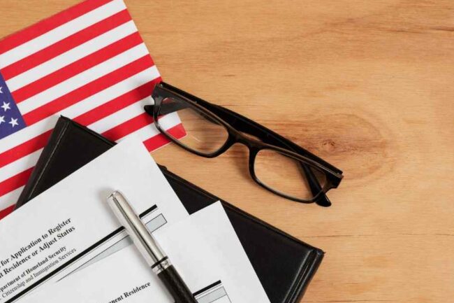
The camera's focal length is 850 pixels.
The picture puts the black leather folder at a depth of 55 centimetres.
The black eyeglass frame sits 56 centimetres from the camera.
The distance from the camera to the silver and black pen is 53 centimetres.
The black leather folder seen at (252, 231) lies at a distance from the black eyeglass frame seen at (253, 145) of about 6 centimetres.
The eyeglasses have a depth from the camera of 57 centimetres.
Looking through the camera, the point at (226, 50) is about 57 centimetres away.
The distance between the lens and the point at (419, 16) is 57 centimetres.
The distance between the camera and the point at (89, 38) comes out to 57 centimetres.
